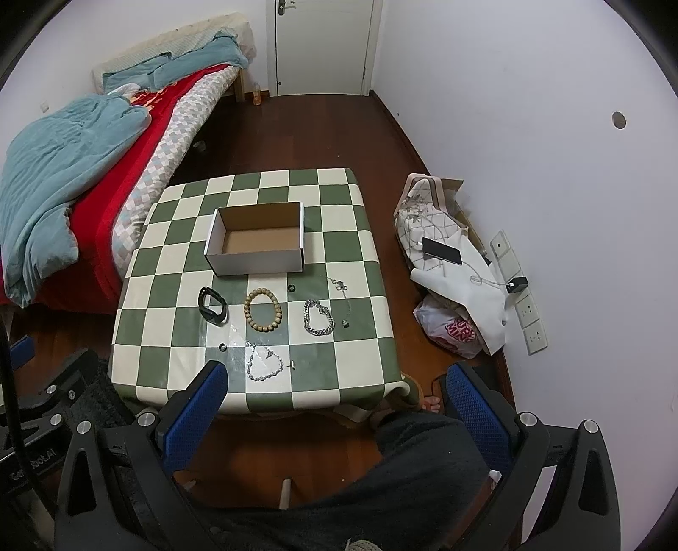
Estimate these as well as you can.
What depth does the camera see the surface at column 419, row 351 at, in cm? Answer: 87.8 centimetres
Tell me how far into the scene the surface at column 341, row 187 sits, measured from the camera. Give it in cm. Answer: 61.7 centimetres
From where the camera stands, is the surface at column 428, row 262 or the surface at column 286, row 185 closer? Answer: the surface at column 286, row 185
